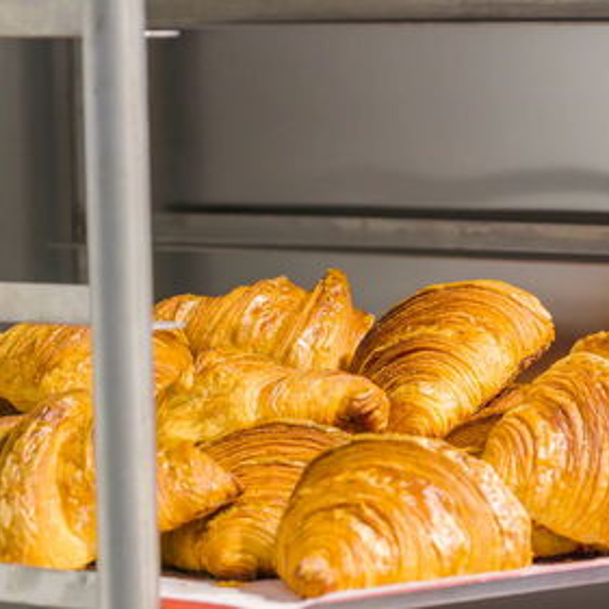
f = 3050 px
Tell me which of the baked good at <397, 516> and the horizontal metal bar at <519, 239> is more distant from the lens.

the horizontal metal bar

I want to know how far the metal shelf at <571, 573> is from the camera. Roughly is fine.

123 cm

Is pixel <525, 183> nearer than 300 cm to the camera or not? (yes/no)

yes

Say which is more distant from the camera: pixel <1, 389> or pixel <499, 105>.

pixel <499, 105>

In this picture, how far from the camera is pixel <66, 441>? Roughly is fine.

122 cm

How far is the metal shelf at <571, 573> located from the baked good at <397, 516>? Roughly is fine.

8 cm

